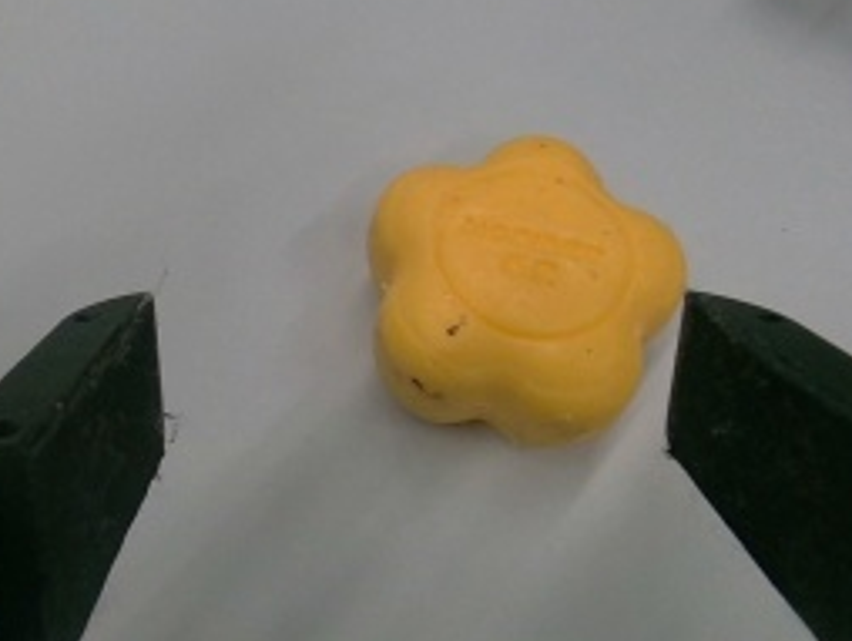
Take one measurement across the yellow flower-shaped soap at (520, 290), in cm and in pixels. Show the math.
Real size ≈ 6.1 cm
Edges: (490, 424), (554, 139)
Size in pixels = √((554 - 490)² + (424 - 139)²) = 292 px
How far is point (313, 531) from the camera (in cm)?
14.8
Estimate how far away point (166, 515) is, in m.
0.150
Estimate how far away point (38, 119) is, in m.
0.196
